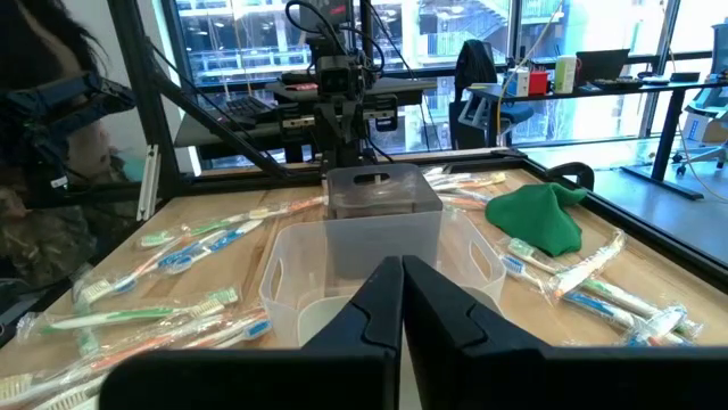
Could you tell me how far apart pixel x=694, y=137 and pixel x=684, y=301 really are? approx 403.2 centimeters
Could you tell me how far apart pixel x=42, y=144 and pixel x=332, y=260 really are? approx 66.4 centimeters
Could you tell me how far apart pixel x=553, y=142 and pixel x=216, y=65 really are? approx 341.4 centimeters
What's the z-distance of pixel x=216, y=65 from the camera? Estimated at 331.0 centimeters.
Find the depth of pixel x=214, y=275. Looks like 44.9 centimeters.
